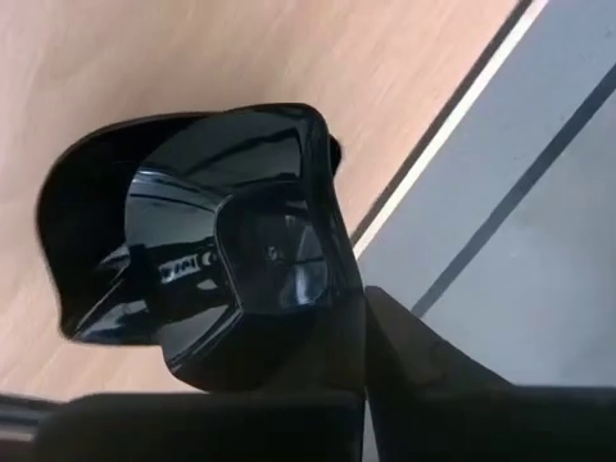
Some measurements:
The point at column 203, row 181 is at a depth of 12 cm.
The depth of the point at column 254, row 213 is 12 cm.
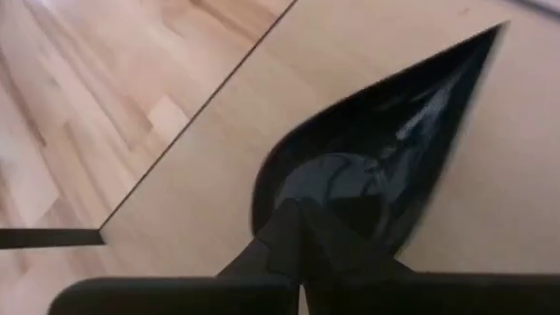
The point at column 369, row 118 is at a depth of 11 cm.
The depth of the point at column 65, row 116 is 26 cm.
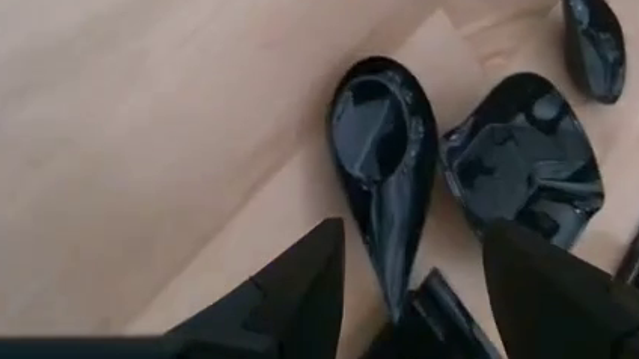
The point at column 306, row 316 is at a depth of 7 cm.
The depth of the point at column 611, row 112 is 27 cm.
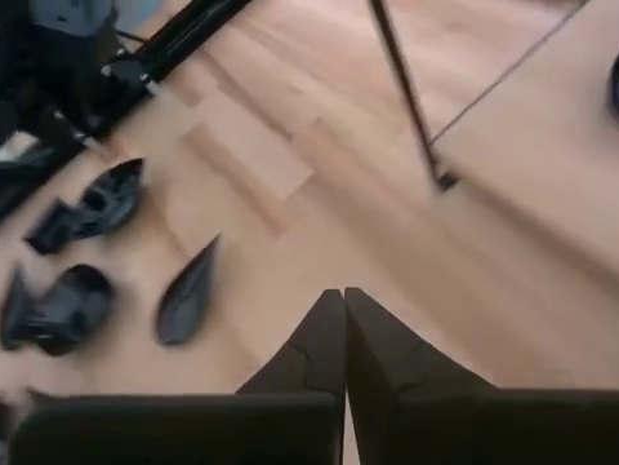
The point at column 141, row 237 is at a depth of 42 cm.
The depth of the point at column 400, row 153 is 34 cm.
